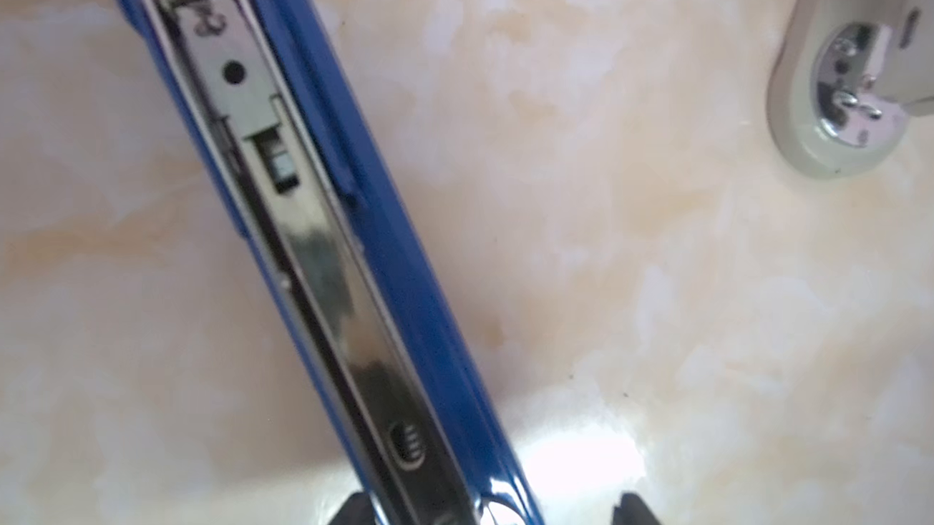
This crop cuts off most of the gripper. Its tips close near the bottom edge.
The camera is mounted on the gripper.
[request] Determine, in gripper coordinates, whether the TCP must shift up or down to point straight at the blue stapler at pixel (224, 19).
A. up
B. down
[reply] A
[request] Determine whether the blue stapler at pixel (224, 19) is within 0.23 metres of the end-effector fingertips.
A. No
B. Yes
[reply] B
